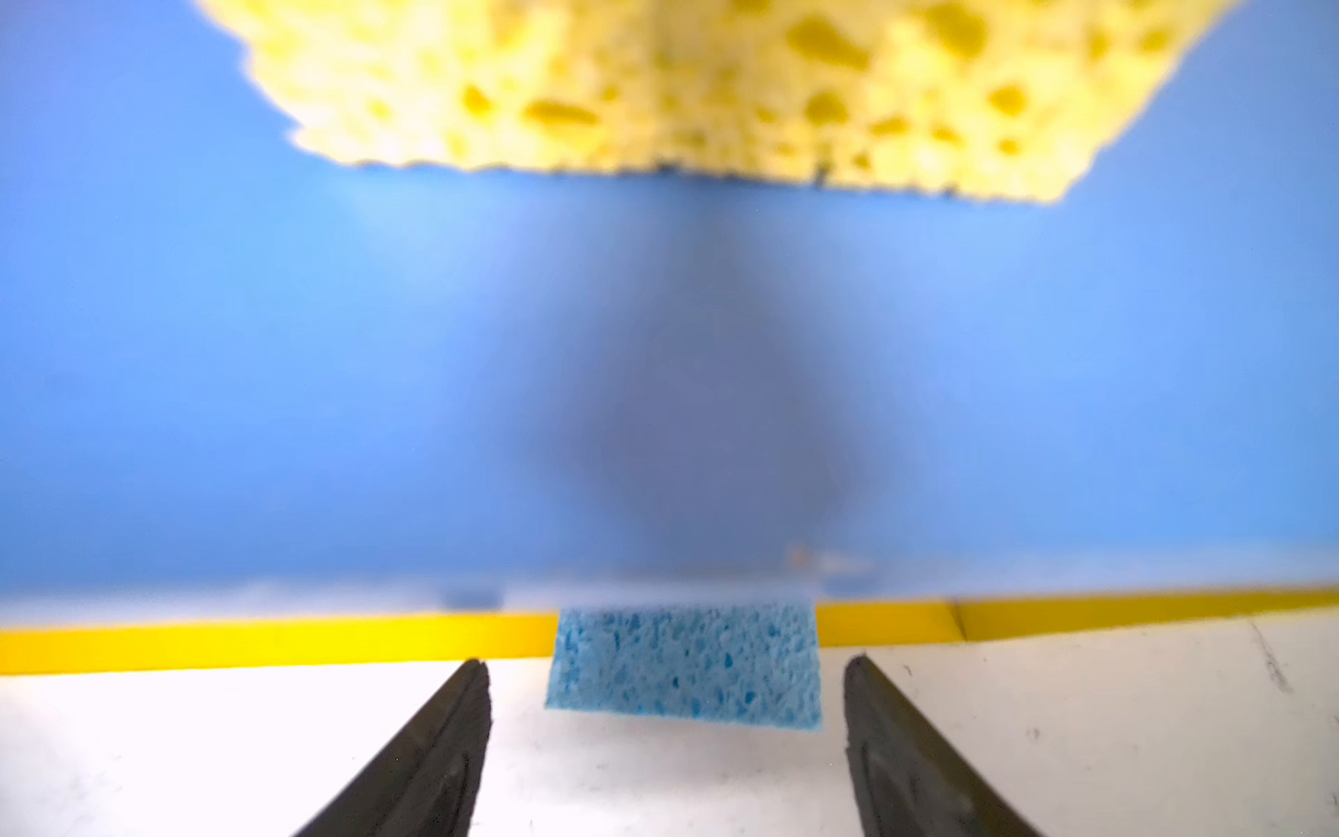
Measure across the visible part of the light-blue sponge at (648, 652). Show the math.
Actual size ≈ 7.4 cm
Edges: (554, 644), (819, 667)
Size in pixels = sqrt((819 - 554)^2 + (667 - 644)^2) = 266 px
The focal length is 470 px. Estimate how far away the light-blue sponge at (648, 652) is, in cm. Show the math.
Distance = focal length * actual size / size in pixels = 470 * 7.4 / 266 = 13.1 cm
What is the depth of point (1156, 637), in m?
0.155
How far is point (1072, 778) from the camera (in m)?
0.139
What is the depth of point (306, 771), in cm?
14.3
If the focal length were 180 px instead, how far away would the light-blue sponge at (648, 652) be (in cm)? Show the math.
Distance = focal length * actual size / size in pixels = 180 * 7.4 / 266 = 5.0 cm
